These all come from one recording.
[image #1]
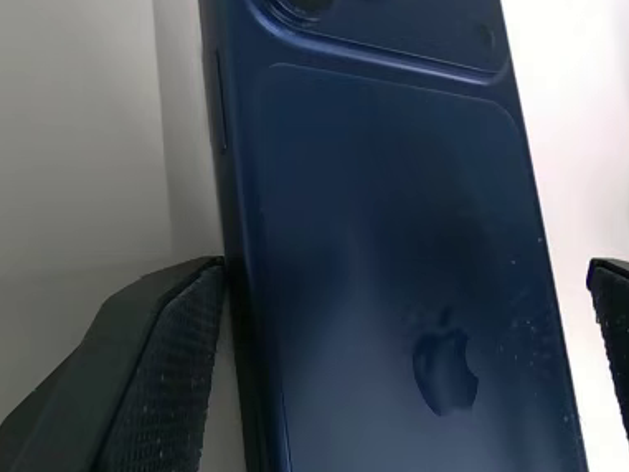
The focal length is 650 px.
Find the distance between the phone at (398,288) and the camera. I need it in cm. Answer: 11.7cm
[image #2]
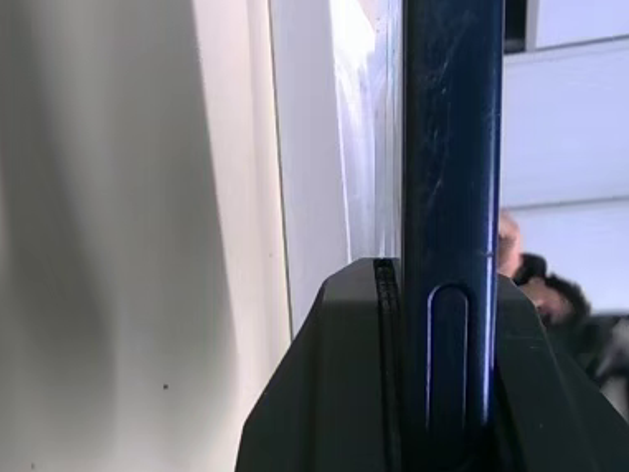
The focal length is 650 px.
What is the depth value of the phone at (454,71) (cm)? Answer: 6.1cm
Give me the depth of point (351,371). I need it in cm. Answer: 6.9cm
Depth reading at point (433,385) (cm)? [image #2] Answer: 6.2cm
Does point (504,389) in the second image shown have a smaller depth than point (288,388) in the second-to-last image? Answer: yes
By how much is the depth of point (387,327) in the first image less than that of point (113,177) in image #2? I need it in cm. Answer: 3.8cm
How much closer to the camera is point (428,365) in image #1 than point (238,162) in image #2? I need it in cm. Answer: 11.1cm
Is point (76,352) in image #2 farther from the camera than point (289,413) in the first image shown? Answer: yes
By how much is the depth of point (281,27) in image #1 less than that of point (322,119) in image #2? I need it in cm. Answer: 14.3cm
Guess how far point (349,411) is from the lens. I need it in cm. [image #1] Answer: 10.5cm
